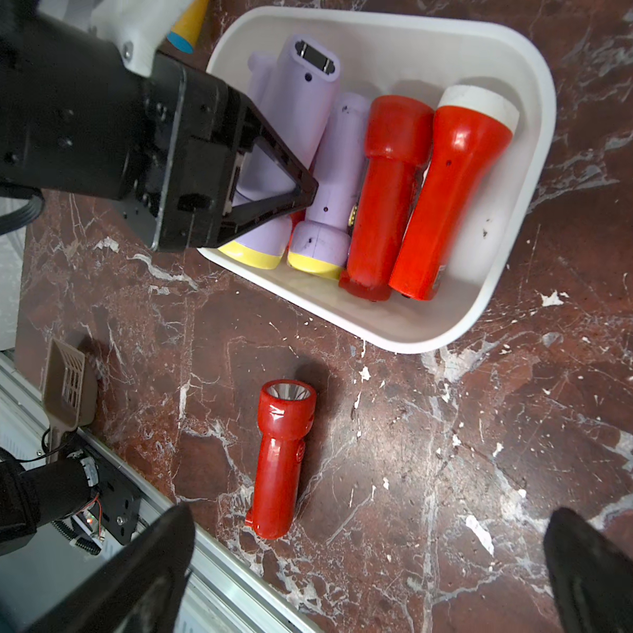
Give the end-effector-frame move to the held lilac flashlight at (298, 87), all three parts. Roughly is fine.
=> 0.04 metres left, 0.11 metres up, 0.17 metres forward
